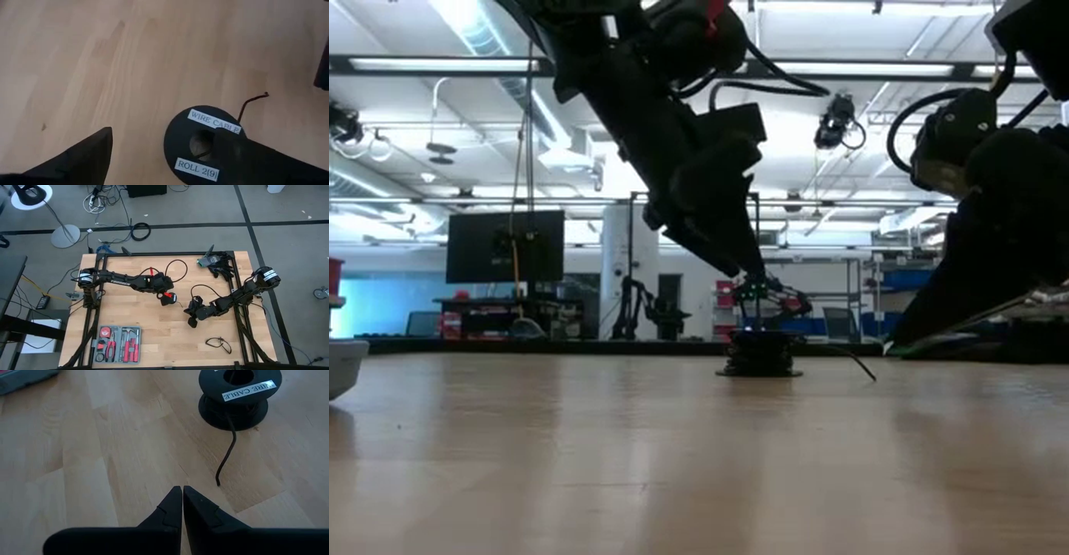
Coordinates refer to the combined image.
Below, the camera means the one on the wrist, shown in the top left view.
> how much further does the gripper need to advance to be level with the small black spool at pixel [206, 145]
Give it in millimetres. Reply in plain English.
Depth-wise, along the approach, the small black spool at pixel [206, 145] lies in front of the fingers by 37 mm.
> What left-right shift would put the TCP in line with the small black spool at pixel [206, 145], in millimetres? Reply in plain English.
In the left-right direction, the small black spool at pixel [206, 145] is displaced from the claw by 39 mm to the right.
> How far above or below the gripper's pointing line is the small black spool at pixel [206, 145] in the wrist camera image, in millimetres? Reply in plain English.
On the wrist cam picture, the small black spool at pixel [206, 145] is away from where the fingers aim, vertically, by 30 mm down.
